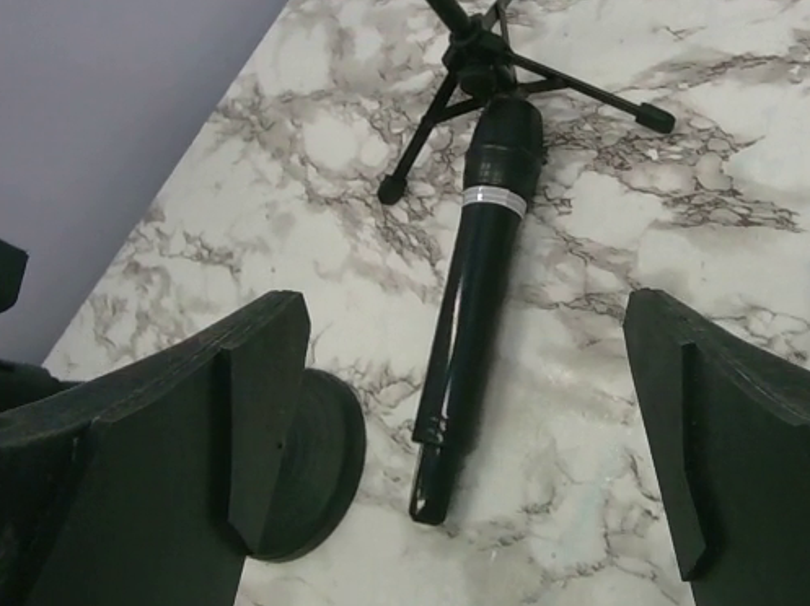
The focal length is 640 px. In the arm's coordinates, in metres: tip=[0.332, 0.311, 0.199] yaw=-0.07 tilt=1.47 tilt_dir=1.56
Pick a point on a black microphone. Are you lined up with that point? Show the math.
Black microphone: at (479, 294)
Where the gripper would land if lowered straight down: (672, 467)
Offset right in the image ≈ -0.080 m
Offset up in the image ≈ 0.091 m
Image right, in the arm's axes = (cos(yaw), sin(yaw)) = (cos(-0.07), sin(-0.07)) = (0.998, -0.070)
Image up, in the arm's axes = (-sin(yaw), cos(yaw)) = (0.070, 0.998)
Move = offset right · image right + offset up · image up = -0.080 · (0.998, -0.070) + 0.091 · (0.070, 0.998) = (-0.073, 0.096) m
Target = tip + move = (0.332, 0.311) + (-0.073, 0.096) = (0.259, 0.407) m
Distance to move = √((-0.073)² + 0.096²) = 0.121 m
Lined up (within 0.02 m)? 0.121 ≥ 0.02, so no
